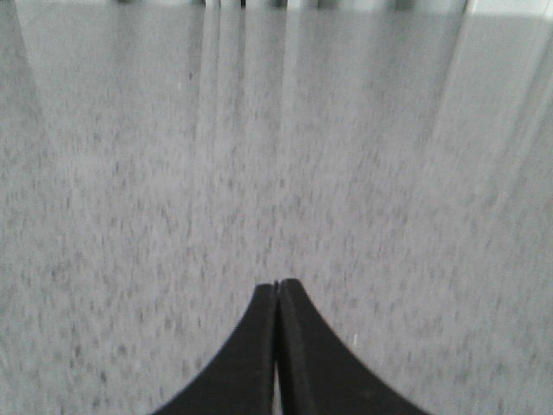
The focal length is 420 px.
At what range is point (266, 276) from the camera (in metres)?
0.187

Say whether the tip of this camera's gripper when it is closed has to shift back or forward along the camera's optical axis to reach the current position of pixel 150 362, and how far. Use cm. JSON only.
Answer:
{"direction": "forward", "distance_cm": 3.3}

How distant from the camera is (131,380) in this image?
0.145m

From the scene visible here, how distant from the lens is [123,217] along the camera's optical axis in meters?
0.213

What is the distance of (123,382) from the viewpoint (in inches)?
5.67

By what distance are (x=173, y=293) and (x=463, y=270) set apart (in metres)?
0.131

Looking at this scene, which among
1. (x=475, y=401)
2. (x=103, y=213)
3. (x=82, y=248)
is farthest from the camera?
(x=103, y=213)

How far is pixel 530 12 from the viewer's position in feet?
2.072

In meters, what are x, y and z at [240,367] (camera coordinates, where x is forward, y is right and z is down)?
(0.074, -0.007, 0.029)

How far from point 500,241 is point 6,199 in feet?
0.829

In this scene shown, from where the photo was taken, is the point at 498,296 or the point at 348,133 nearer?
the point at 498,296

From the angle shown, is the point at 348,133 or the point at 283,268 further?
the point at 348,133

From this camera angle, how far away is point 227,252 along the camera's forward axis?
19.7cm

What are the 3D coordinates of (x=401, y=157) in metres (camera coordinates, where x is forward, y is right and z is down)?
(0.277, 0.079, -0.027)

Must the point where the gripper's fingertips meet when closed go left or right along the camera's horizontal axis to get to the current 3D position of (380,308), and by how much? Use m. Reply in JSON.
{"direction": "right", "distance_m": 0.041}

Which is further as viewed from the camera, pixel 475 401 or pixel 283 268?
pixel 283 268

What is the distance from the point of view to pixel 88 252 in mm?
192

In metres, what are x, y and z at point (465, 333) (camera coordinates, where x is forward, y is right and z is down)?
(0.168, 0.073, 0.053)

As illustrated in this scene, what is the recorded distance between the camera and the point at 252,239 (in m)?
0.206

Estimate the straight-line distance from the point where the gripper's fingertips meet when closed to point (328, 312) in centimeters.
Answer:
6.0

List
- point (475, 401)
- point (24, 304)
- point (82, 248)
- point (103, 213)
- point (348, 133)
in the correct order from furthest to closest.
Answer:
1. point (348, 133)
2. point (103, 213)
3. point (82, 248)
4. point (24, 304)
5. point (475, 401)

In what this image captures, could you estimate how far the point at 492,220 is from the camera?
8.95 inches

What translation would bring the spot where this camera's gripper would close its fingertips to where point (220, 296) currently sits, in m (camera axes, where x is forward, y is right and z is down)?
(0.059, -0.025, 0.009)

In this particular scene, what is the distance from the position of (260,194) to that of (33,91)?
217mm

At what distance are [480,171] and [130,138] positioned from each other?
225 millimetres

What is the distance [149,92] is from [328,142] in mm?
153

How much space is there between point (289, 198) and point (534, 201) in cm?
14.0
